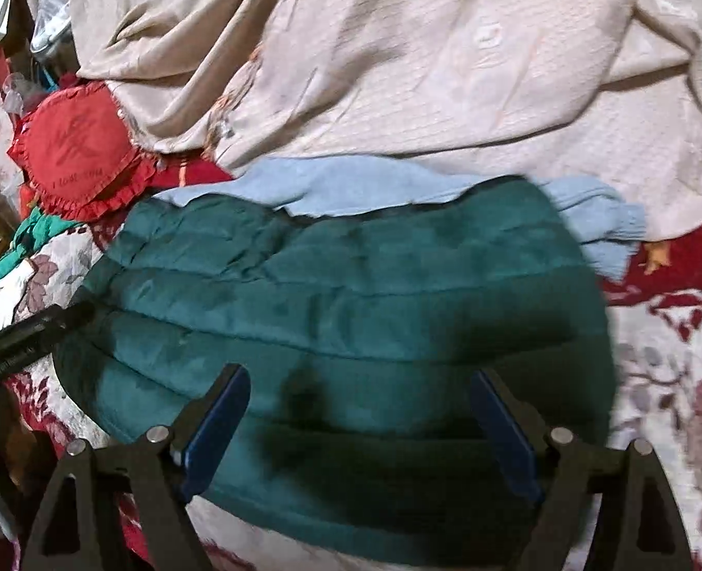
- Report the depth value at the spot at pixel <225, 408>.
- 8.9 centimetres
- Tell me the distance from the viewpoint to the spot at pixel <375, 90>.
- 34.6 centimetres
- Let me know the depth of the spot at pixel <155, 94>.
- 41.4 centimetres
- Where along the depth axis is the spot at pixel <180, 60>, counting from the camera?
- 35.6 centimetres
- Checking: how far is the spot at pixel <226, 105> from my camera right now?
- 39.0 centimetres
- Let me know the depth of the spot at pixel <491, 143>.
- 31.8 centimetres
- What's the distance to the spot at pixel <379, 172> from the camera position?
- 36.0 centimetres
